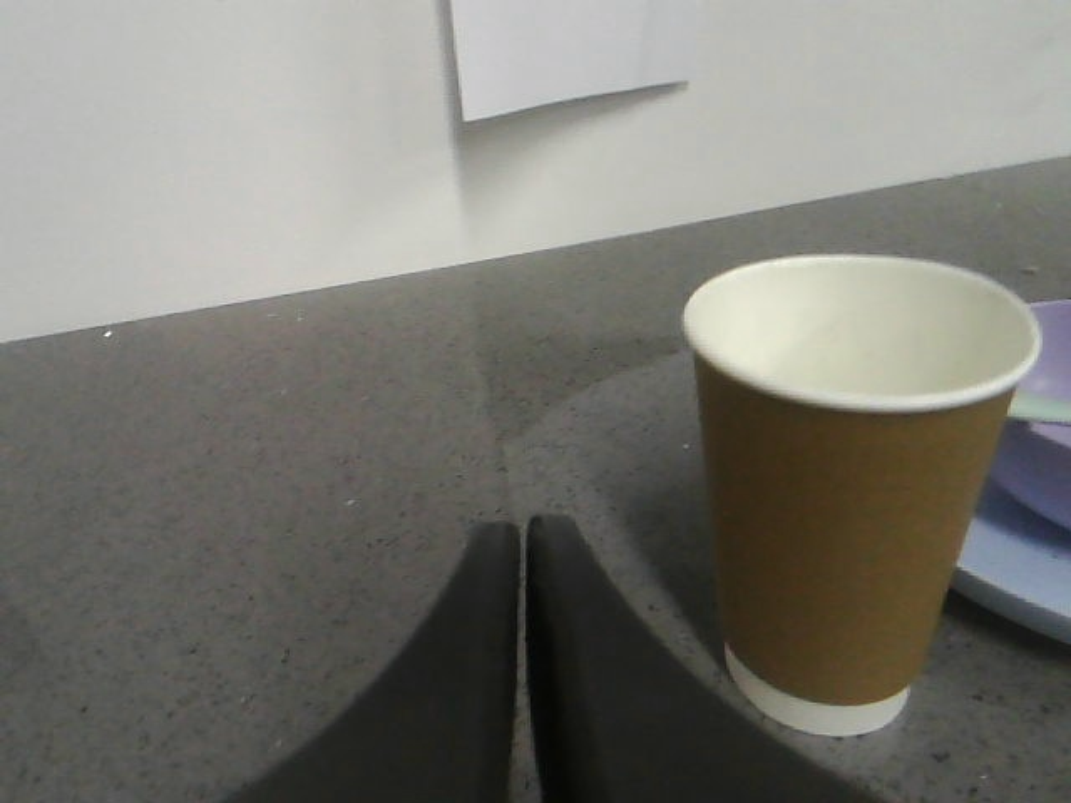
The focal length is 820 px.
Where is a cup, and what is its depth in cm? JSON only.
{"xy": [857, 485], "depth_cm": 19.9}
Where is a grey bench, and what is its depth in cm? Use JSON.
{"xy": [253, 504], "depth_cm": 38.2}
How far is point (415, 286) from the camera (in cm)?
59.9
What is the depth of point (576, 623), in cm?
8.7
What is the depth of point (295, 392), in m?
0.476
